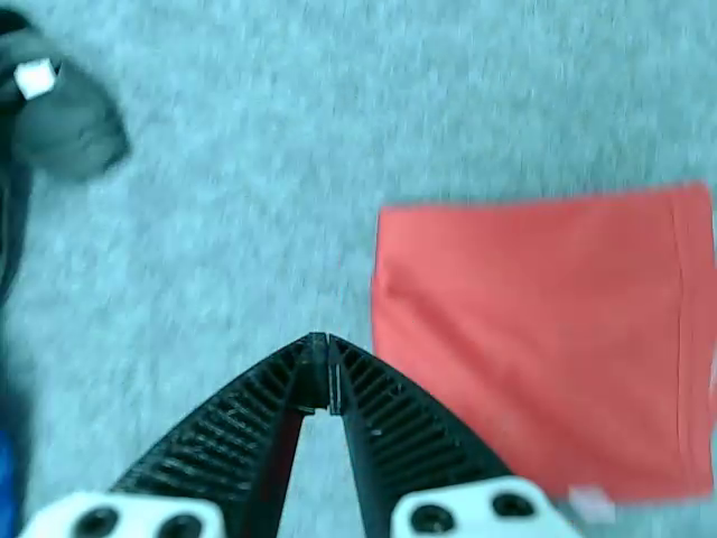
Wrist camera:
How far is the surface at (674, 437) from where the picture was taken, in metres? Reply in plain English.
The distance from the camera to the surface at (674, 437) is 0.262m.
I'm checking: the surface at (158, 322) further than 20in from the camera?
no
